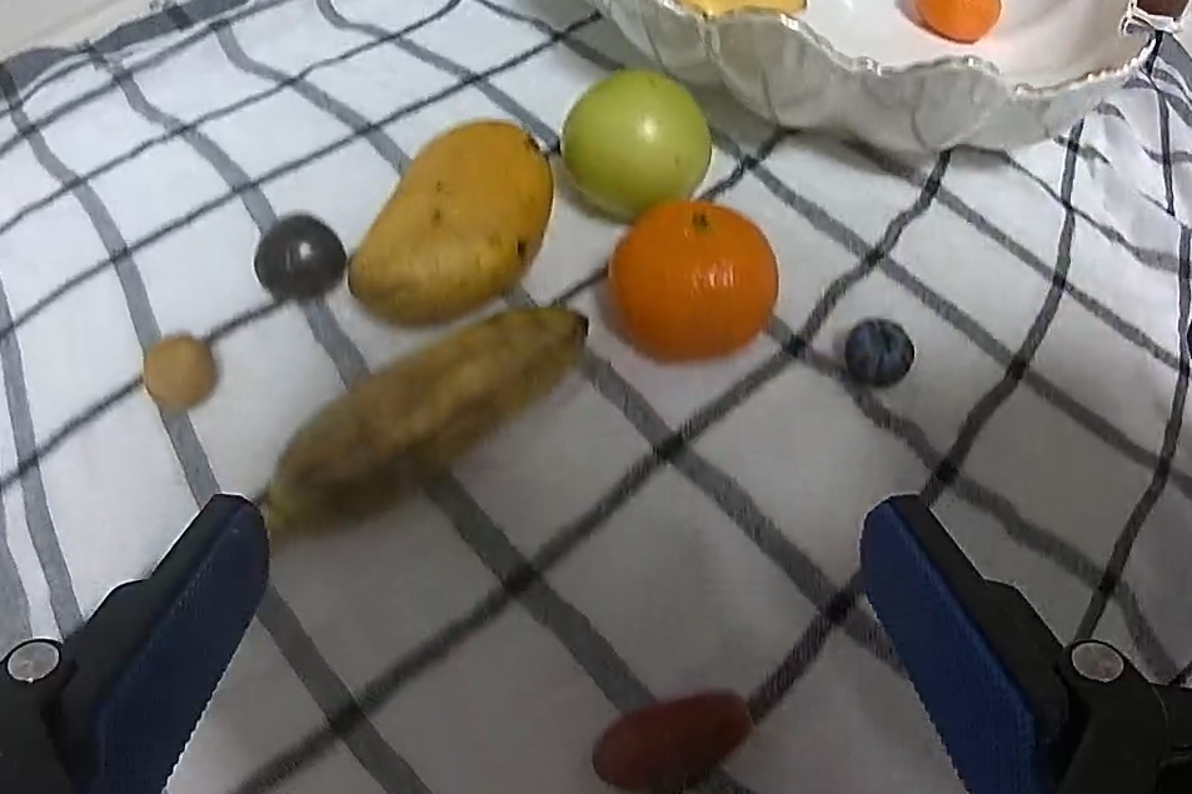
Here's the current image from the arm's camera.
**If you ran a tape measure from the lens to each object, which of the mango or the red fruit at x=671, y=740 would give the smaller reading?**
the red fruit

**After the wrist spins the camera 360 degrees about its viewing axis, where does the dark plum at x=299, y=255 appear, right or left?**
left

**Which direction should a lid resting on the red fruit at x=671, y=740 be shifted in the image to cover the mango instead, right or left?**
left

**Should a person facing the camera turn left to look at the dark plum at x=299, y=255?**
no

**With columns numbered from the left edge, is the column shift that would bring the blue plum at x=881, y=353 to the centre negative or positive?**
negative

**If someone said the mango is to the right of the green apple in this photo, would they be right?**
no

